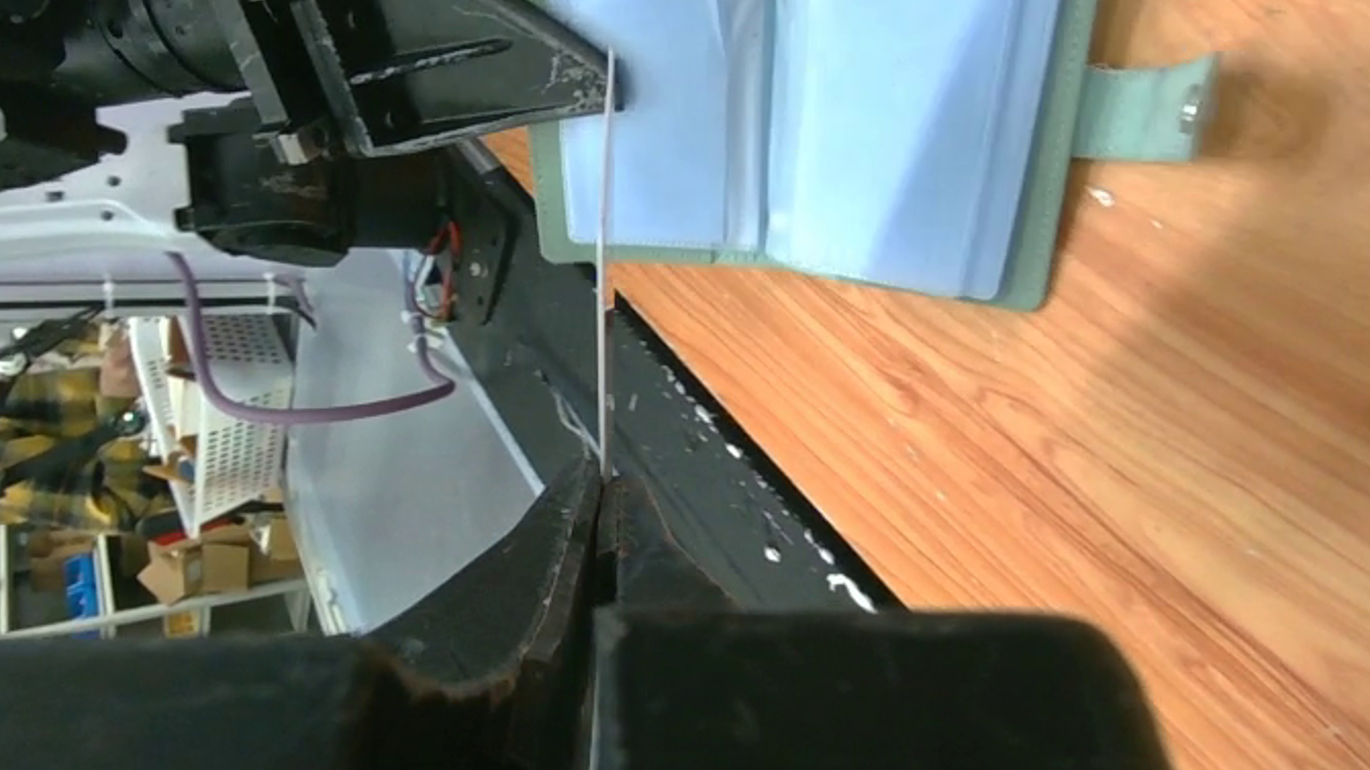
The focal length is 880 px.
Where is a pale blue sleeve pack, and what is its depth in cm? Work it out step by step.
Pixel: (842, 35)
Endpoints: (614, 121), (1210, 88)
Size in the image = √((1210 - 614)² + (121 - 88)²) = 597 px
True size ≈ 14.9 cm
Depth = focal length × true size / size in the image = 880 × 14.9 / 597 = 22.0 cm
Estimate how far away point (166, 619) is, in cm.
392.9
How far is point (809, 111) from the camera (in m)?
0.244
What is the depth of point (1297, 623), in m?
0.191
